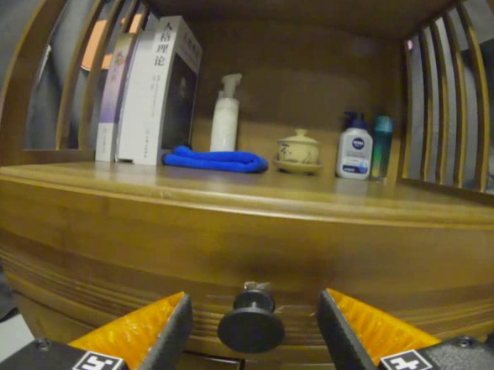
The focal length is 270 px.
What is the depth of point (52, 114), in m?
0.82
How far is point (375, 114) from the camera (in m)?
0.48
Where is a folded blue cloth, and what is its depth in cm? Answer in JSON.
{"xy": [215, 159], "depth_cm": 36.6}
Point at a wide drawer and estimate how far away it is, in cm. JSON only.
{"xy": [259, 252], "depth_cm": 16.3}
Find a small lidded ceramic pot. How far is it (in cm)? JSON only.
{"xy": [298, 149], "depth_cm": 42.6}
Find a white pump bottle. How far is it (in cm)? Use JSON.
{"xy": [225, 114], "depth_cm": 45.4}
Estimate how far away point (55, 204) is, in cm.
16.9
